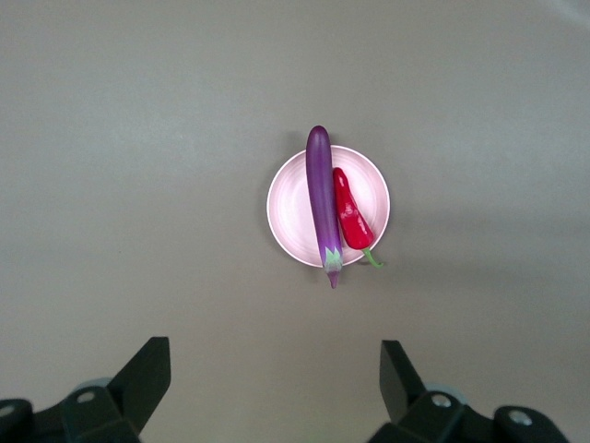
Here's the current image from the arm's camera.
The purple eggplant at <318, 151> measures 4 centimetres across.
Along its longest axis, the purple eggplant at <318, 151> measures 25 centimetres.
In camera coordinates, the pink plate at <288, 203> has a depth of 59 centimetres.
